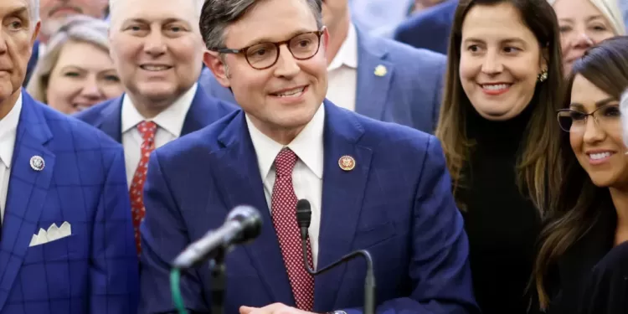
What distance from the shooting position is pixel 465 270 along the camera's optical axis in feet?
23.9

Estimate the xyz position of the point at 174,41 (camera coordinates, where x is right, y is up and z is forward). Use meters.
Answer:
(-0.57, 0.47, 9.47)

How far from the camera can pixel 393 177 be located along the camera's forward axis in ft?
24.0

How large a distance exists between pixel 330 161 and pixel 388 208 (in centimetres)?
25

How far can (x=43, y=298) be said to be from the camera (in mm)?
7457

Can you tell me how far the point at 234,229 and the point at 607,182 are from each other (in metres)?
2.61

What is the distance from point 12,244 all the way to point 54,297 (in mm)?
233

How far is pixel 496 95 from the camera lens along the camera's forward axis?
8.77 metres

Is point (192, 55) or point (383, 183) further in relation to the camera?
point (192, 55)

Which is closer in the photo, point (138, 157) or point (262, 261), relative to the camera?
point (262, 261)

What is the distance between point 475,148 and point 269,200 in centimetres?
163

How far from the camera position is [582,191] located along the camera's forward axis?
796 centimetres

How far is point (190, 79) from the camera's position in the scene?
9.60 meters

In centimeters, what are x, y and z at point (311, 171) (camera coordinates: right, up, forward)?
(-1, -5, 742)

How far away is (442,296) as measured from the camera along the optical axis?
712 centimetres

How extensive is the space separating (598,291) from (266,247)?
42.3 inches

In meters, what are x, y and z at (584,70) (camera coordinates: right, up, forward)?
(0.89, 0.29, 7.73)

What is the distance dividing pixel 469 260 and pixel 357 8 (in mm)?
6943

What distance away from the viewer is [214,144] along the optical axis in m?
7.53

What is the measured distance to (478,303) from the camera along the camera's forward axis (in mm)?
8437

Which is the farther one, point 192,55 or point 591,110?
point 192,55
